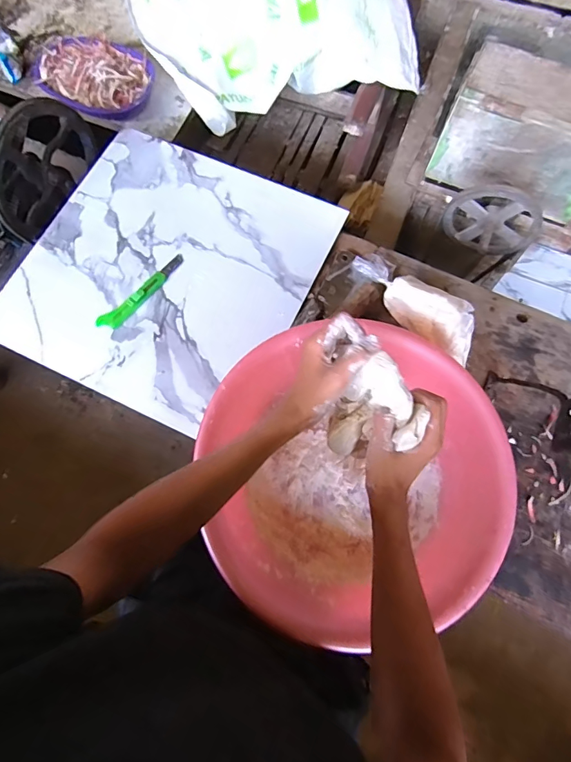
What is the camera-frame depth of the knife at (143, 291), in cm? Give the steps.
Opposite edges: (96, 327), (183, 259)
Real size across the line of sight ≈ 19.2 cm
Size in the image = √((183 - 96)² + (327 - 259)²) = 110 px
Focal length ≈ 430 px
Depth = focal length · real size / size in the image = 430 · 19.2 / 110 = 75.1 cm
